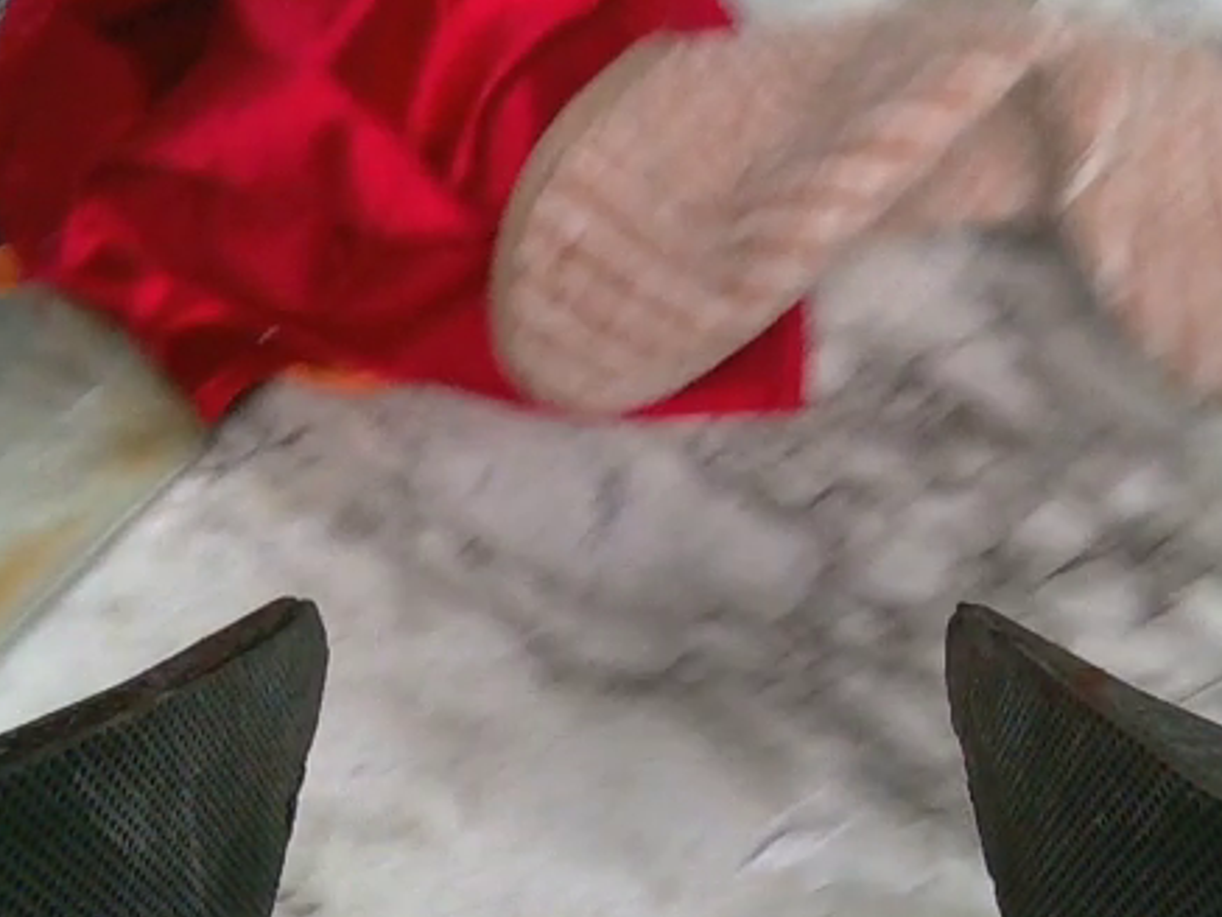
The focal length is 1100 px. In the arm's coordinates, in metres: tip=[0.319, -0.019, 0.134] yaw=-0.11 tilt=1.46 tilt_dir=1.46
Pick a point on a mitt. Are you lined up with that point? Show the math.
Mitt: pixel (868, 183)
Going straight down, the gripper lands at: (651, 872)
Error right in the picture: about 0.060 m
Error up in the picture: about 0.143 m
Picture right, in the arm's axes = (cos(yaw), sin(yaw)) = (cos(-0.11), sin(-0.11)) = (0.994, -0.110)
Picture up, in the arm's axes = (-sin(yaw), cos(yaw)) = (0.110, 0.994)
Move = error right * picture right + error up * picture up = 0.060 * (0.994, -0.110) + 0.143 * (0.110, 0.994) = (0.075, 0.136) m
Goal = tip + move = (0.319, -0.019) + (0.075, 0.136) = (0.394, 0.117) m
Length of the move = sqrt(0.075^2 + 0.136^2) = 0.155 m
Lined up (within 0.02 m)? 0.155 >= 0.02, so no
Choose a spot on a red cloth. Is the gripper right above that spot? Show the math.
Red cloth: pixel (308, 71)
Going straight down, the gripper lands at: (651, 872)
Error right in the picture: about -0.090 m
Error up in the picture: about 0.202 m
Picture right, in the arm's axes = (cos(yaw), sin(yaw)) = (cos(-0.11), sin(-0.11)) = (0.994, -0.110)
Picture up, in the arm's axes = (-sin(yaw), cos(yaw)) = (0.110, 0.994)
Move = error right * picture right + error up * picture up = -0.090 * (0.994, -0.110) + 0.202 * (0.110, 0.994) = (-0.067, 0.211) m
Goal = tip + move = (0.319, -0.019) + (-0.067, 0.211) = (0.252, 0.192) m
Length of the move = sqrt((-0.067)^2 + 0.211^2) = 0.221 m
Lined up (within 0.02 m)? 0.221 >= 0.02, so no
